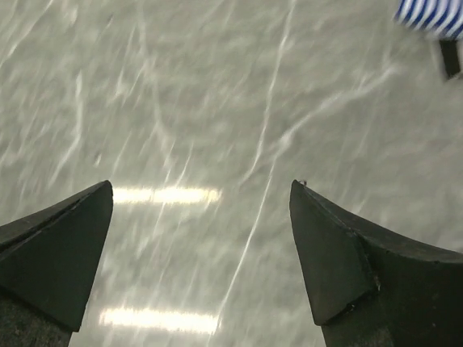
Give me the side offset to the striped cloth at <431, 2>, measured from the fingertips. Something like 22.1 cm to the right.
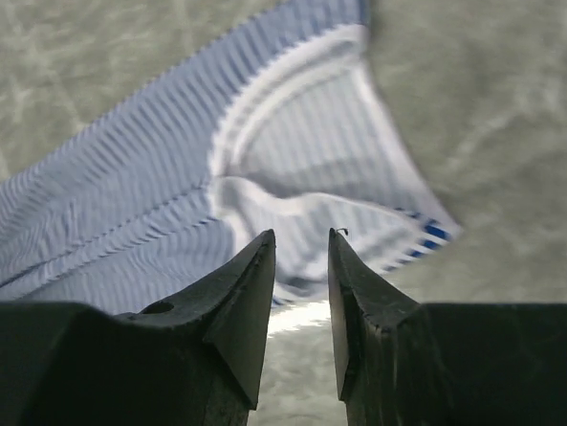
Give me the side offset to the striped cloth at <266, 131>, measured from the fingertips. Something like 3.0 cm to the left.
